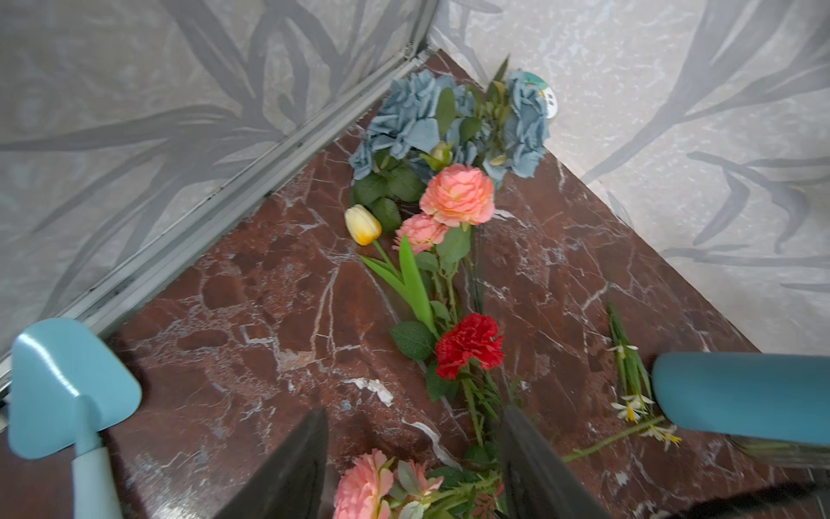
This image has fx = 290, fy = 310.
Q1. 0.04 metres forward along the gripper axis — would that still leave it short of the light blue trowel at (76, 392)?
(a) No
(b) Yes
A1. b

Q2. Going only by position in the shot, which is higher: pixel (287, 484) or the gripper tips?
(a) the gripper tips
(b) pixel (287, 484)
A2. a

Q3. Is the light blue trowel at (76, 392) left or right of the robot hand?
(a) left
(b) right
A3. a

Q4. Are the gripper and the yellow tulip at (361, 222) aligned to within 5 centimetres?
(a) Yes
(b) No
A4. b

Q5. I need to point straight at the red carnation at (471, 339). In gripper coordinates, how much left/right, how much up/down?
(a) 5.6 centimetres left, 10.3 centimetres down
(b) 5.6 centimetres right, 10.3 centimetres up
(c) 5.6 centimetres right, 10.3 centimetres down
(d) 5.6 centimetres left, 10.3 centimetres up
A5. c

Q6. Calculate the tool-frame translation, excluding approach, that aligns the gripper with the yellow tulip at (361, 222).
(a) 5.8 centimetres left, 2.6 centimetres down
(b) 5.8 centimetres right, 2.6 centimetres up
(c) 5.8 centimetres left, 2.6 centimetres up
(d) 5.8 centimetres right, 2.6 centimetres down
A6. a

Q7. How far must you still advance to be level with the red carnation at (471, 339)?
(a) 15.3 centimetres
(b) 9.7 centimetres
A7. a

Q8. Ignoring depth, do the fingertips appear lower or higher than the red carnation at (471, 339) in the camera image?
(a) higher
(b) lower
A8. b

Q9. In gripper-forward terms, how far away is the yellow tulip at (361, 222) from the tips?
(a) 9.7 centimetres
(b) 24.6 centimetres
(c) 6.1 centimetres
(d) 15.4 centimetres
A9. b

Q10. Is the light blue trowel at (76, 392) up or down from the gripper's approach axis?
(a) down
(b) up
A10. a

